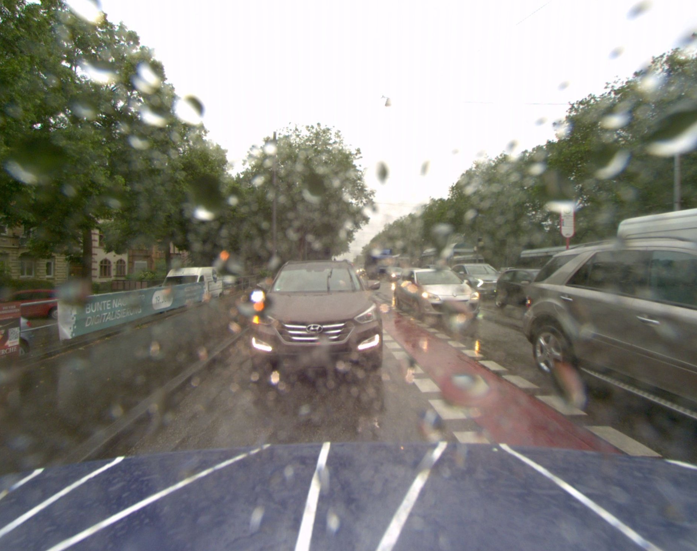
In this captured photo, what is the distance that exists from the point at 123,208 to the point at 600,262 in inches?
865

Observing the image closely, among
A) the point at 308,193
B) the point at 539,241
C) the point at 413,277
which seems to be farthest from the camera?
the point at 539,241

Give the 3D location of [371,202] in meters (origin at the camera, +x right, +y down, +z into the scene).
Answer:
(2.73, -9.18, 43.51)

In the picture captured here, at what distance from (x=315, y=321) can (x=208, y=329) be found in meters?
5.24

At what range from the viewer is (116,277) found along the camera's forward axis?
139 ft

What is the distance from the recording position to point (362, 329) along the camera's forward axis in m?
4.70

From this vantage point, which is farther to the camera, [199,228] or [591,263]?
[199,228]

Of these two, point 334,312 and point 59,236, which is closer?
point 334,312

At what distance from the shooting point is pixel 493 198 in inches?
1996

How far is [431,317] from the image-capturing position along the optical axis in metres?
9.48

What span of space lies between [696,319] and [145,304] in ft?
31.9

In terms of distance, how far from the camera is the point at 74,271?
35.3m

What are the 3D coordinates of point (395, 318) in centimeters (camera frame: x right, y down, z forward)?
(141, 135, 1093)

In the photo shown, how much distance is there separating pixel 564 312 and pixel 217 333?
22.7ft

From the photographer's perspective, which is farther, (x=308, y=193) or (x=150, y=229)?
(x=308, y=193)

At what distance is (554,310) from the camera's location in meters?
4.59

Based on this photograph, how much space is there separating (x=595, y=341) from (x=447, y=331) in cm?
542

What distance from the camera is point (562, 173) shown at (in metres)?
38.2

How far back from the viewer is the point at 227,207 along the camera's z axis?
31.3m

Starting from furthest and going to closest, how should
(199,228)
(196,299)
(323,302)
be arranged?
(199,228)
(196,299)
(323,302)

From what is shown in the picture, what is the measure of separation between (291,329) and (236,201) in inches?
1205

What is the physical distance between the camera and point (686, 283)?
334cm

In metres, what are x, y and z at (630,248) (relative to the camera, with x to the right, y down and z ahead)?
(5.58, -0.54, 7.26)
